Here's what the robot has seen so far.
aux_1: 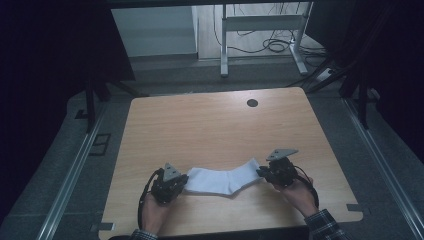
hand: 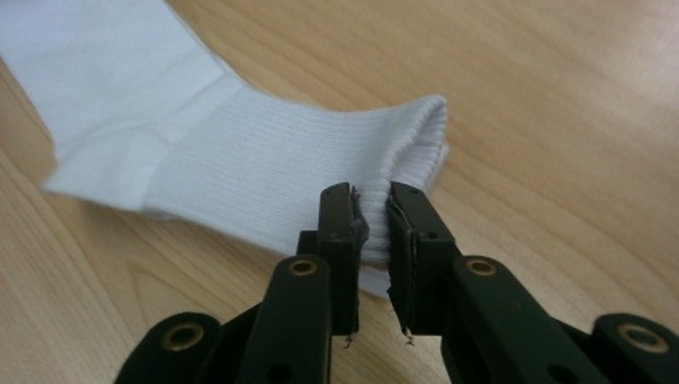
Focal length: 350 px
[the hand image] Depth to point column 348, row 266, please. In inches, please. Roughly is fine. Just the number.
3
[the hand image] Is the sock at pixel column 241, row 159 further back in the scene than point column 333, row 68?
No
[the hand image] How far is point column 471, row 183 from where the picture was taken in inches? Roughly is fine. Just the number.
6
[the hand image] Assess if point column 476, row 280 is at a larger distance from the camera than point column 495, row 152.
No
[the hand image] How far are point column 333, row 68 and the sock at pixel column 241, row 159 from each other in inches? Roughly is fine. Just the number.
3
